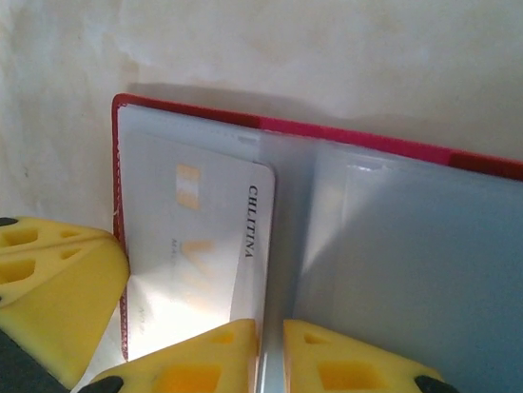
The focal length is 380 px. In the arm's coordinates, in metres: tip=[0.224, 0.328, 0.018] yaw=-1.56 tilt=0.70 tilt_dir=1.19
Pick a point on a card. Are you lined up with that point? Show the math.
Card: pixel (203, 240)
Spot straight below the gripper: (282, 328)
Gap right in the image ≈ -0.026 m
Gap up in the image ≈ 0.020 m
Image right, in the arm's axes = (cos(yaw), sin(yaw)) = (cos(-1.56), sin(-1.56)) = (0.011, -1.000)
Image up, in the arm's axes = (-sin(yaw), cos(yaw)) = (1.000, 0.011)
Move = gap right · image right + gap up · image up = -0.026 · (0.011, -1.000) + 0.020 · (1.000, 0.011) = (0.020, 0.026) m
Goal = tip + move = (0.224, 0.328) + (0.020, 0.026) = (0.244, 0.354) m
Distance to move = √(0.020² + 0.026²) = 0.033 m
Lined up (within 0.02 m)? 0.033 ≥ 0.02, so no
